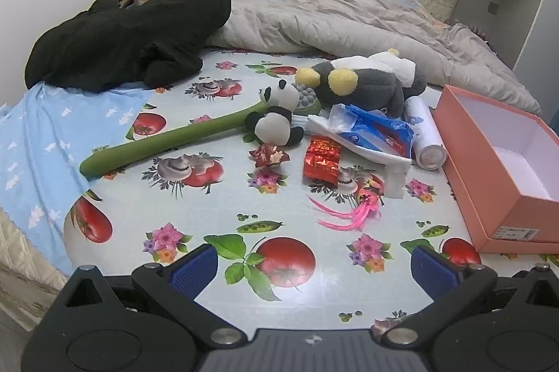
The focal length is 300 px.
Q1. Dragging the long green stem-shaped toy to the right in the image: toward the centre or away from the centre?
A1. toward the centre

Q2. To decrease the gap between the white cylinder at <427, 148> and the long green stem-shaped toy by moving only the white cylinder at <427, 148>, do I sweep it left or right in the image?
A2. left

